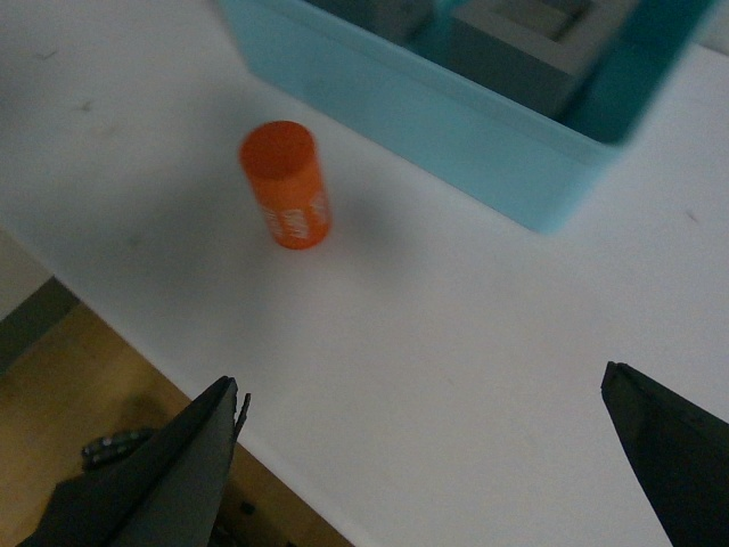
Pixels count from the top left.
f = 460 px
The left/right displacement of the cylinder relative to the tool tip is 53 mm to the left.
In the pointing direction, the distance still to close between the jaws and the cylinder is 173 mm.
